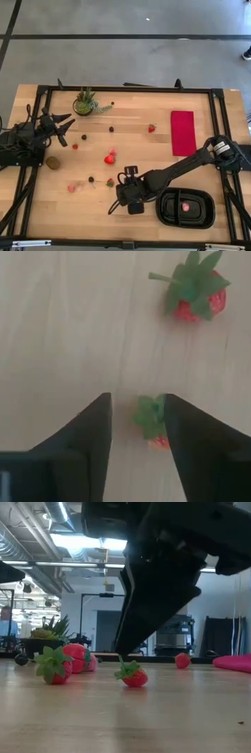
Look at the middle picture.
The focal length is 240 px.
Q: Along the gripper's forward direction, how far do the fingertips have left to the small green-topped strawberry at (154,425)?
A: It's 1.5 cm.
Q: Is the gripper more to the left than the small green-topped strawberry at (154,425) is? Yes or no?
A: Yes.
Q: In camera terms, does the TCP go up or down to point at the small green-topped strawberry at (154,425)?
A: Camera frame says down.
